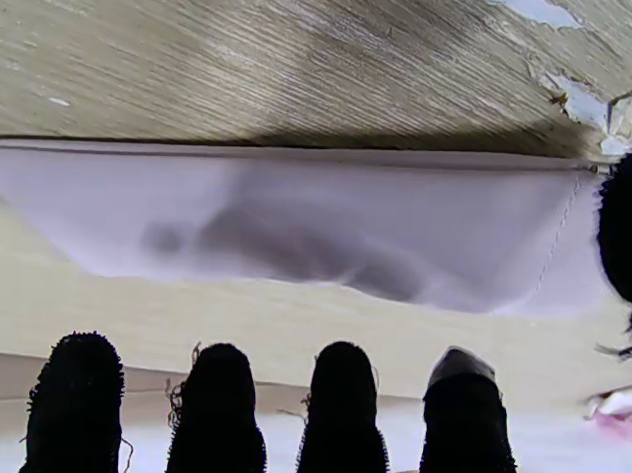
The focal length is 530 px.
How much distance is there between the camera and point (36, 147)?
0.153 meters

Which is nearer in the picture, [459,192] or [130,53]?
[130,53]

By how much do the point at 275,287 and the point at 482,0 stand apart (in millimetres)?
172

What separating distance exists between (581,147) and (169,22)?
121 millimetres

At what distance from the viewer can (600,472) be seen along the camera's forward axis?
2.049 feet

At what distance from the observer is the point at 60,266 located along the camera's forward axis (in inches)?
9.17

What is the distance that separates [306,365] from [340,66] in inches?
11.66

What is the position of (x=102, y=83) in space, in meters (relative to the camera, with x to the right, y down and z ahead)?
(-0.053, -0.038, 0.131)

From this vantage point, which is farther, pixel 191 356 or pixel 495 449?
pixel 191 356

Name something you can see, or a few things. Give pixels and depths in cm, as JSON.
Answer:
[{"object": "flat pouch", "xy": [294, 227], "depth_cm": 17.7}]

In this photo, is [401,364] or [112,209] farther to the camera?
[401,364]

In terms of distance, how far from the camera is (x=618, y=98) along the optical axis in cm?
13.7

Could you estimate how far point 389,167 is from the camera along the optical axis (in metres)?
0.156

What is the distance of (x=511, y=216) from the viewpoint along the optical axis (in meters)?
0.173

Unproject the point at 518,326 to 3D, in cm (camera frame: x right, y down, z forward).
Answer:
(12.0, 5.3, 31.6)

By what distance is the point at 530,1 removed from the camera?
11.0cm

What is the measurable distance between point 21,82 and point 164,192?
53mm

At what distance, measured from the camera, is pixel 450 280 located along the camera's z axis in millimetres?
206
